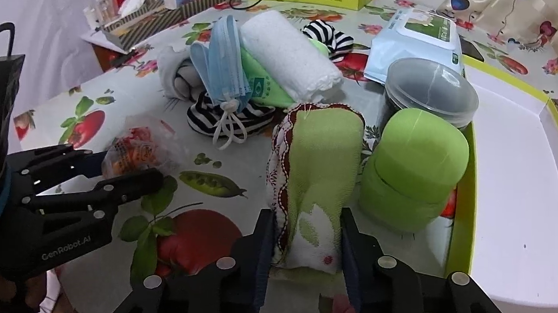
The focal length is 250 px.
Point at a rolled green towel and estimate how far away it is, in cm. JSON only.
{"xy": [324, 168], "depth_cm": 12.9}
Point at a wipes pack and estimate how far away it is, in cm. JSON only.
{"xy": [420, 40], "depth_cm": 19.4}
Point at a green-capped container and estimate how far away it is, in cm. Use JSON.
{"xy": [416, 168], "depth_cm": 10.4}
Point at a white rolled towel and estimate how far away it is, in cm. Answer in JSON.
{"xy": [292, 64], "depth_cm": 17.9}
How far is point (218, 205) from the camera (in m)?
0.159
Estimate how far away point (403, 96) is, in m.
0.141
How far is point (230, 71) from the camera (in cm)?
17.1
